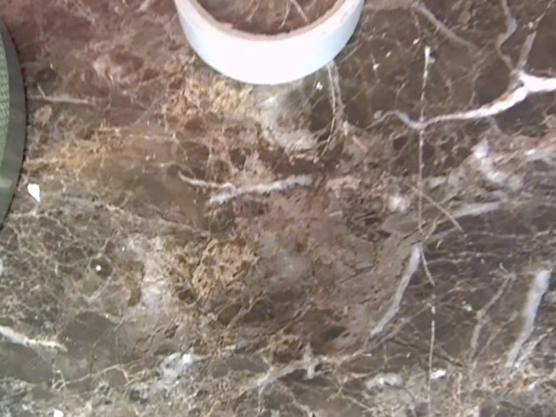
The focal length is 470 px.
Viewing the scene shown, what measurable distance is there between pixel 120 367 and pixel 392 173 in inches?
5.73

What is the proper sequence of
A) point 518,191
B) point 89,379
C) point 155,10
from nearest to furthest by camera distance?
point 89,379 < point 518,191 < point 155,10

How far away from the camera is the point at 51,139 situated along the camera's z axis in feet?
0.721

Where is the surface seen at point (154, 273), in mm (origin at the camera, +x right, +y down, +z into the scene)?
(-56, 28, 204)

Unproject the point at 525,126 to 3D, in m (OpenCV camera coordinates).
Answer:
(0.110, -0.033, 0.223)

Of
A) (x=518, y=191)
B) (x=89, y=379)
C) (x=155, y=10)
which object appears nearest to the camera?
(x=89, y=379)

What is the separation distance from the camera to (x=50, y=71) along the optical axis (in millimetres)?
229

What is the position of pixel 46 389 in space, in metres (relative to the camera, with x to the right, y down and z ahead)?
(-0.102, 0.075, 0.190)

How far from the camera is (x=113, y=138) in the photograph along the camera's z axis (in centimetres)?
22.0

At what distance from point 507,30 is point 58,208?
22.4 cm

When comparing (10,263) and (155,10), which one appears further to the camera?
(155,10)

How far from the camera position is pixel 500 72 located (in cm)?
23.0

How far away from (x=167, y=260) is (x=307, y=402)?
3.32 inches

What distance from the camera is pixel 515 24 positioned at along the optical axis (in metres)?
0.236

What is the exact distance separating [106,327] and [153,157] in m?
0.076

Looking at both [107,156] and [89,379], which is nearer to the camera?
[89,379]

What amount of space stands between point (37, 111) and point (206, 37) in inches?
3.55

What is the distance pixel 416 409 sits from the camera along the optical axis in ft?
0.628

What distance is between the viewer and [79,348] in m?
0.195

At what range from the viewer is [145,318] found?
19.9 cm

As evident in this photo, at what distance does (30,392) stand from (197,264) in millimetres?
90

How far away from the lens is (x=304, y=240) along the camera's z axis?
20.9cm

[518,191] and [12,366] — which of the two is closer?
[12,366]
